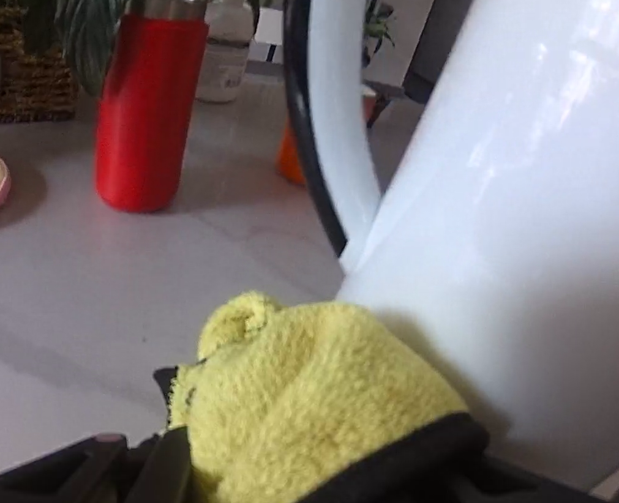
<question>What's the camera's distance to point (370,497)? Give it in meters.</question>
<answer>Looks like 0.069 meters.</answer>
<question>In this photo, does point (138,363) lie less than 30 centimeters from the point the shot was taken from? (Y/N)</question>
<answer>Y</answer>
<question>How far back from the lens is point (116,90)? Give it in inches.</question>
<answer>That's 10.4 inches.</answer>
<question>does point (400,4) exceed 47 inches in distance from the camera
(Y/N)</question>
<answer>Y</answer>
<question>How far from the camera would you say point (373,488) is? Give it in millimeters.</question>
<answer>About 70 millimeters from the camera.</answer>
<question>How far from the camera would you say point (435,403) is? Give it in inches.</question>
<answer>It's about 3.3 inches away.</answer>
